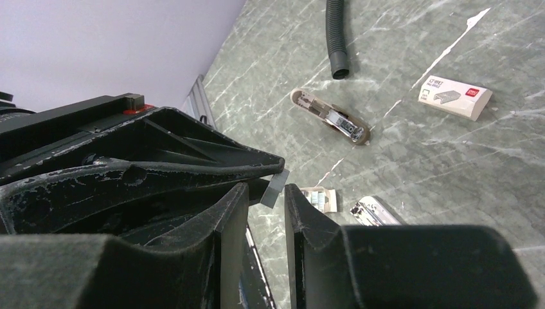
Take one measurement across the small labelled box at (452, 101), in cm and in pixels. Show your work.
Physical size ≈ 2.9 cm
Edge pixels: (449, 112), (459, 82)
Size in the image = √((459 - 449)² + (112 - 82)²) = 32 px
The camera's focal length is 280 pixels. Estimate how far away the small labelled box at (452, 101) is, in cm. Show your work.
Depth = focal length × physical size / size in the image = 280 × 2.9 / 32 = 25.4 cm
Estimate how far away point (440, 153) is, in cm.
27.8
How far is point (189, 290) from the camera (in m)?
0.06
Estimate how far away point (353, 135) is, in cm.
34.8
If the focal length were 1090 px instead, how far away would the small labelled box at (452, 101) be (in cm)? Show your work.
Depth = focal length × physical size / size in the image = 1090 × 2.9 / 32 = 98.8 cm
